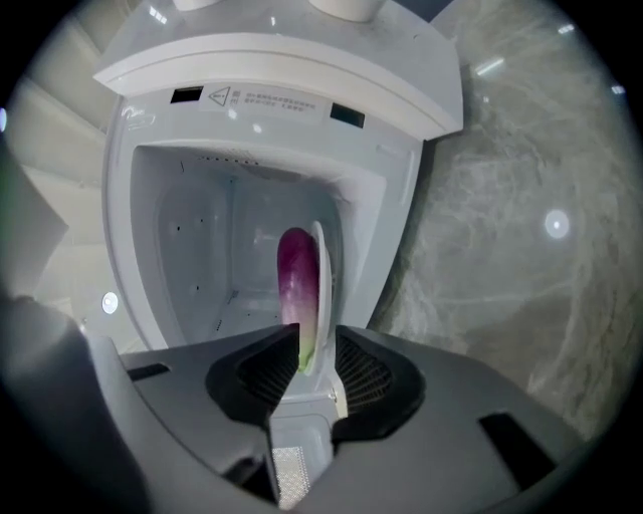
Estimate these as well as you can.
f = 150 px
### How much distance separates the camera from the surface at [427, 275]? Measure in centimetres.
10.3 cm.

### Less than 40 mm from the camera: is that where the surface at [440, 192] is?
No.

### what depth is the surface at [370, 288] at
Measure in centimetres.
12.4 cm.

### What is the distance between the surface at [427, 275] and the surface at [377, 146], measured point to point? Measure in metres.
0.101 m.

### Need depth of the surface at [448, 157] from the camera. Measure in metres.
0.082 m.

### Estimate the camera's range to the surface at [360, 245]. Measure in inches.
4.8 in.

